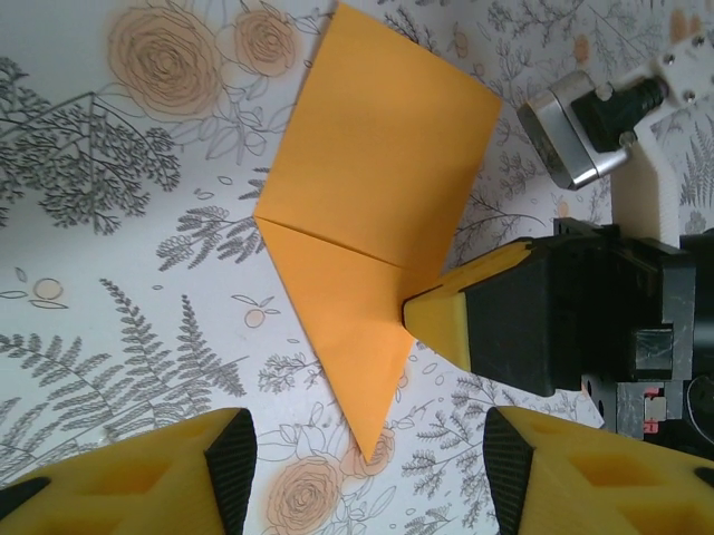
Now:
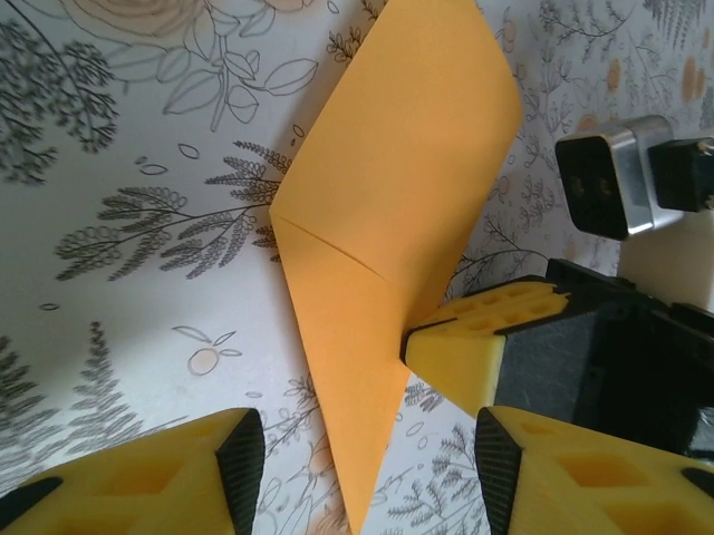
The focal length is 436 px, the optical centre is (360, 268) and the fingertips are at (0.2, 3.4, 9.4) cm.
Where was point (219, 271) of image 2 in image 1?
[256, 256]
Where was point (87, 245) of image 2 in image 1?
[173, 248]
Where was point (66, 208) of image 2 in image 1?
[159, 227]
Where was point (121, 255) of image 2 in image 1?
[193, 252]
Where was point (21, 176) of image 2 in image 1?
[133, 211]
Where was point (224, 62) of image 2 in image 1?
[239, 119]
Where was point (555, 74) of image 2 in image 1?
[514, 63]
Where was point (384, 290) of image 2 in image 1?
[369, 264]
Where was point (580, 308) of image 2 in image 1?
[534, 258]
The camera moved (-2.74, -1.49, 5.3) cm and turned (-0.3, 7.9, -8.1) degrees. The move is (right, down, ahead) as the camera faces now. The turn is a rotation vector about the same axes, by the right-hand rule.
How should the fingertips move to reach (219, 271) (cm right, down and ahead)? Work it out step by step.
Match in image 1: (256, 256)
Lens distortion: small
With the camera's turn undone = (256, 256) rotated by (0.3, -7.9, 8.1) degrees = (193, 234)
Disparity in y = 234 − 271 = -37 px
Pixels from centre = 234 − 268 = -34 px
Depth = (focal length × move down − pixels from centre × move ahead) / disparity = (436 × (-1.49) − (-34) × 5.3) / (-37) = (-649.64 − (-180.2)) / (-37) = -469.44 / (-37) = 12.7 cm
Right of the camera = (x − centre x) × depth / focal length = (219 − 360) × 12.7 / 436 = -4.1 cm
Down from the camera = (y − centre y) × depth / focal length = (271 − 268) × 12.7 / 436 = 0.1 cm
Offset = (right, down, depth) − fingertips = (-4.1, 0.1, 12.7) − (0.2, 3.4, 9.4) = (-4.3, -3.3, 3.3) cm
If I closed now, would that point be between the fingertips? no
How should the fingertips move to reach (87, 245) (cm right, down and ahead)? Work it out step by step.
Match in image 1: (173, 248)
Lens distortion: small
With the camera's turn undone = (173, 248) rotated by (0.3, -7.9, 8.1) degrees = (102, 212)
Disparity in y = 212 − 245 = -33 px
Pixels from centre = 212 − 268 = -56 px
Depth = (focal length × move down − pixels from centre × move ahead) / disparity = (436 × (-1.49) − (-56) × 5.3) / (-33) = (-649.64 − (-296.8)) / (-33) = -352.84 / (-33) = 10.7 cm
Right of the camera = (x − centre x) × depth / focal length = (87 − 360) × 10.7 / 436 = -6.7 cm
Down from the camera = (y − centre y) × depth / focal length = (245 − 268) × 10.7 / 436 = -0.6 cm
Offset = (right, down, depth) − fingertips = (-6.7, -0.6, 10.7) − (0.2, 3.4, 9.4) = (-6.9, -4.0, 1.3) cm
If I closed now, would that point be between the fingertips? no
